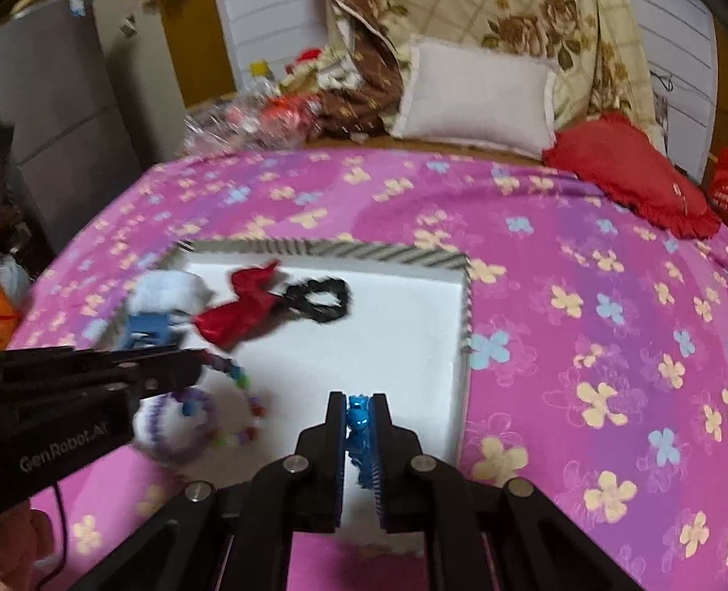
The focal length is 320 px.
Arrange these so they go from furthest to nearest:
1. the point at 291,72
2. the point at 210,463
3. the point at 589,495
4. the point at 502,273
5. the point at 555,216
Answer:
1. the point at 291,72
2. the point at 555,216
3. the point at 502,273
4. the point at 210,463
5. the point at 589,495

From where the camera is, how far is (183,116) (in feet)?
3.90

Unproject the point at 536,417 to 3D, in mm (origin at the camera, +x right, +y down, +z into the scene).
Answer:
(122, 83, 185)

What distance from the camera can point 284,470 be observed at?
0.226 ft

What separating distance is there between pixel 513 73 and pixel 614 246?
0.61 m

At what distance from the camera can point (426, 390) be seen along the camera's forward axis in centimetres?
21.0

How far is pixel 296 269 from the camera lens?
0.32 metres

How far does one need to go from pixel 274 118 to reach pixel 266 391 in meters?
0.80

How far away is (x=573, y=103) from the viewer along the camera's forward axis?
59.6 cm

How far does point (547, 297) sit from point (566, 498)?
0.601 ft

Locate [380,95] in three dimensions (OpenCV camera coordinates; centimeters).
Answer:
(4.8, -52.7, 70.6)

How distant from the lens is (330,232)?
0.35 metres

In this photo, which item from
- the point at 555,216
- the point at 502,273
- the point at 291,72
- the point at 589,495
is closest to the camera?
the point at 589,495

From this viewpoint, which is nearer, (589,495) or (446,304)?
(589,495)

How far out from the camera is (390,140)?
2.429 feet

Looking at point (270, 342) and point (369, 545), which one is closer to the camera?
point (369, 545)

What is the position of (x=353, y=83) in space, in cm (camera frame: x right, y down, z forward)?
(-2.1, -58.6, 72.3)

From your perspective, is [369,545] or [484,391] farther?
[484,391]

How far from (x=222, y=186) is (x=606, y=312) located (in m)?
0.64

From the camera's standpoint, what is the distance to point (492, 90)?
0.62 meters

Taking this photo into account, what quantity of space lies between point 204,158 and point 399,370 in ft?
2.58

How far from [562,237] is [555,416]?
0.24 m

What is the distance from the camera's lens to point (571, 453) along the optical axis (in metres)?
0.16
